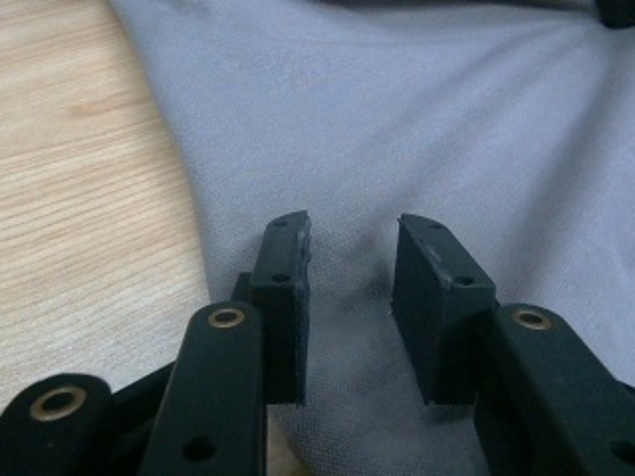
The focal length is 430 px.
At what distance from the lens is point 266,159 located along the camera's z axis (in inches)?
4.82

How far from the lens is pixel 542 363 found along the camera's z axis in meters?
0.061

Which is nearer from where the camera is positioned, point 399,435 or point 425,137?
point 399,435

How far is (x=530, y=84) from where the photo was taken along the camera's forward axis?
6.02 inches

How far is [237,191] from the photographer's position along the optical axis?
11.4cm

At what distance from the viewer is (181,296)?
4.47 inches

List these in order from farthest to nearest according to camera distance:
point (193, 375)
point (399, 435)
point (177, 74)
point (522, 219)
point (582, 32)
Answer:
point (582, 32) > point (177, 74) > point (522, 219) > point (399, 435) > point (193, 375)

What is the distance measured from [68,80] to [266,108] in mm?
79

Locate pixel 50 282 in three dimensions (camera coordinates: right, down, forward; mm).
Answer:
(-72, 12, 114)

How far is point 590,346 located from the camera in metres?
0.094

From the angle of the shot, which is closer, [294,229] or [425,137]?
[294,229]

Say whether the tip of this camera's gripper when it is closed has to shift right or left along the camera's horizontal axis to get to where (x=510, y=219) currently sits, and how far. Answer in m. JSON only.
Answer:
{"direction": "right", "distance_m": 0.043}

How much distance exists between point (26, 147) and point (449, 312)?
0.460 ft

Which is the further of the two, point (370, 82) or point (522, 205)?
point (370, 82)

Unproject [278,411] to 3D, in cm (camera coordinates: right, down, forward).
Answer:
(-0.8, 3.4, 8.5)

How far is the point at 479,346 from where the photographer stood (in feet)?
0.246

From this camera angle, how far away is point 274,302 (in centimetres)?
7.5

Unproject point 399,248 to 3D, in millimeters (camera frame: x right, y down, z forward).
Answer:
(18, 2, 95)

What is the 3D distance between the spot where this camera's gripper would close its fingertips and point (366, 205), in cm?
1.7

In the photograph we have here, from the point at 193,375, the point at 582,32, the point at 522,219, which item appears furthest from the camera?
the point at 582,32

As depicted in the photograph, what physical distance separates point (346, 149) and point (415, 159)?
0.020 meters

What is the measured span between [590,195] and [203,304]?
120 millimetres

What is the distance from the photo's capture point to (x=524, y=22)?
171 millimetres

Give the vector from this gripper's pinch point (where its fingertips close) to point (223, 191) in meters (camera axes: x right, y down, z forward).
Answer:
(-0.033, -0.020, 0.000)

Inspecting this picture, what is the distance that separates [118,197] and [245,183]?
43mm

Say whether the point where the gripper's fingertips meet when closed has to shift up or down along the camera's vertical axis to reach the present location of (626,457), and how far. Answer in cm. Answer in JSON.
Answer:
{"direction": "down", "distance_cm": 1.7}

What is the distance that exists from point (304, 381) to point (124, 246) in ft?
0.226
